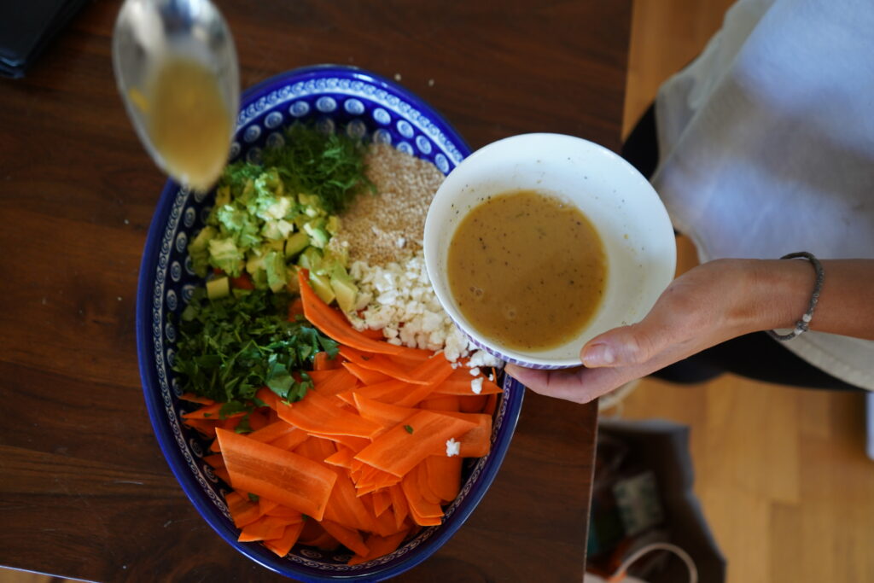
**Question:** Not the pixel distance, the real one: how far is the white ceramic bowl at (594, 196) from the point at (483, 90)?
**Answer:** 14.5 centimetres.

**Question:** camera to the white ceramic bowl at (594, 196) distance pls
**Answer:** 48.8 centimetres.

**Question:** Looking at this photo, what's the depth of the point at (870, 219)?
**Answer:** 48.0 centimetres.

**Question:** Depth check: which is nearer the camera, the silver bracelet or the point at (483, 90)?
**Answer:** The silver bracelet.

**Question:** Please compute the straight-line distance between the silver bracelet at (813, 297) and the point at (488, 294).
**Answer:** 17.8 centimetres.

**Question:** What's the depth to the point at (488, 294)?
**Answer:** 47.2 centimetres.

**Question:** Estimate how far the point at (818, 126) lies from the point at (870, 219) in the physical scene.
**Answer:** 6.3 centimetres.

